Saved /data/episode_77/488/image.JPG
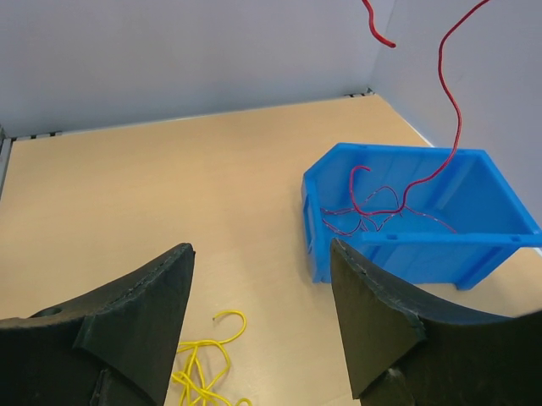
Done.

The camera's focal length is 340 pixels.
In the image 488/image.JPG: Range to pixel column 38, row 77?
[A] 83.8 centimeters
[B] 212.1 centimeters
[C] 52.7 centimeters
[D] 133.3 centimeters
[C]

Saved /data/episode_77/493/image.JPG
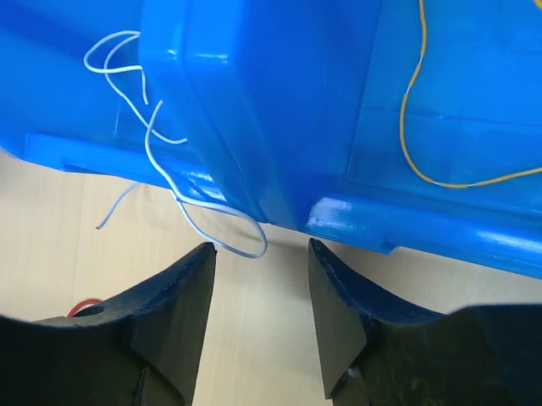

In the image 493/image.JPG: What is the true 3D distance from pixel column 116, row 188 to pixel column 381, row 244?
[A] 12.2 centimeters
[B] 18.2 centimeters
[B]

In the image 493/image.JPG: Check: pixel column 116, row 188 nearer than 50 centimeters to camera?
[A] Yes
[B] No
[A]

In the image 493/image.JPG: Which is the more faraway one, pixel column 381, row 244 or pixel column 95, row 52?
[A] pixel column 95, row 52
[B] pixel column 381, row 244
[A]

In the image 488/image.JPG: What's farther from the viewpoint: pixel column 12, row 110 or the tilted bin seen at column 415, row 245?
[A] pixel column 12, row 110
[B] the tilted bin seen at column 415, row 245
[A]

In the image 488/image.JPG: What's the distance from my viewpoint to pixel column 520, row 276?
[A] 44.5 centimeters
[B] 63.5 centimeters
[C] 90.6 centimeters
[A]

